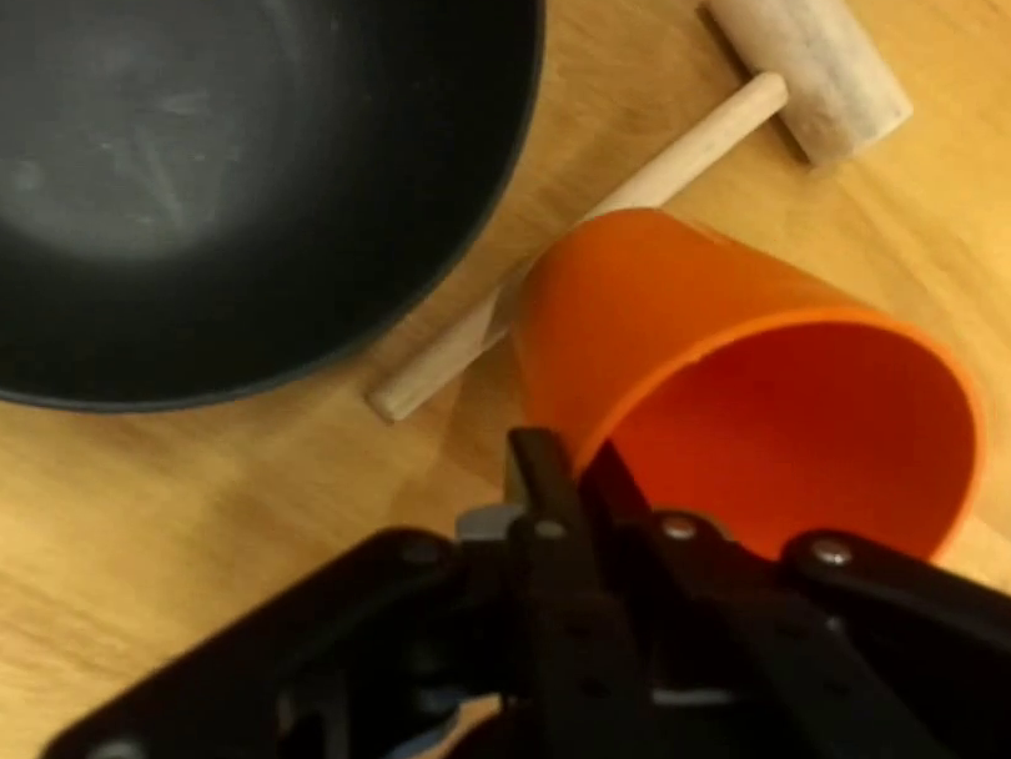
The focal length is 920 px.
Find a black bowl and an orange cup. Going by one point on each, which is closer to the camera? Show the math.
Black bowl: pixel (120, 91), depth ≈ 23.1 cm
Orange cup: pixel (658, 280), depth ≈ 18.5 cm
Compare the depths: 18.5 < 23.1
Closer: orange cup
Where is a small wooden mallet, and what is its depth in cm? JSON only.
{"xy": [813, 53], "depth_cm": 26.0}
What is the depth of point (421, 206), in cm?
21.3
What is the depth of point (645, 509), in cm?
13.6
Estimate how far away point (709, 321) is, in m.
0.16
